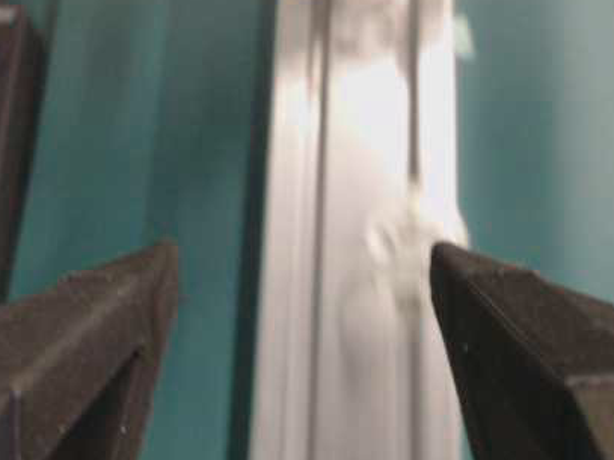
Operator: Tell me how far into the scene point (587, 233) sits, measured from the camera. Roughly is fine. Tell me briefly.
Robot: From the viewpoint of this photo, point (587, 233) is 32 cm away.
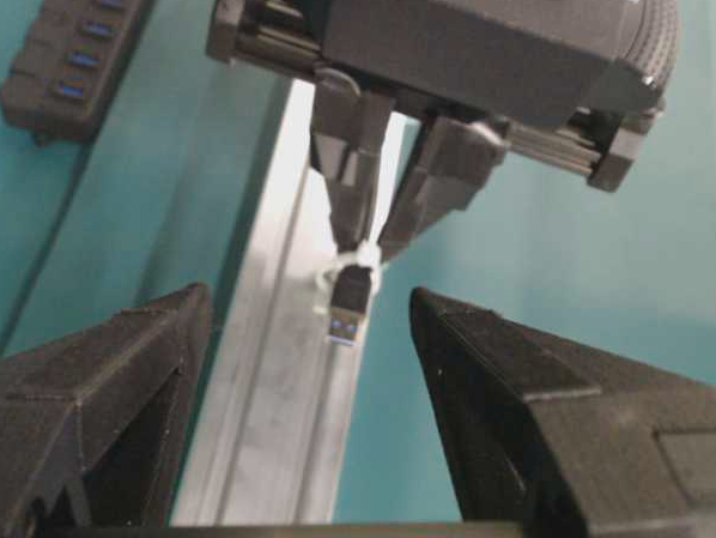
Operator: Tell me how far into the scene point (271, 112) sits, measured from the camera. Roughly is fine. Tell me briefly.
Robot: From the viewpoint of this photo, point (271, 112) is 40 cm away.
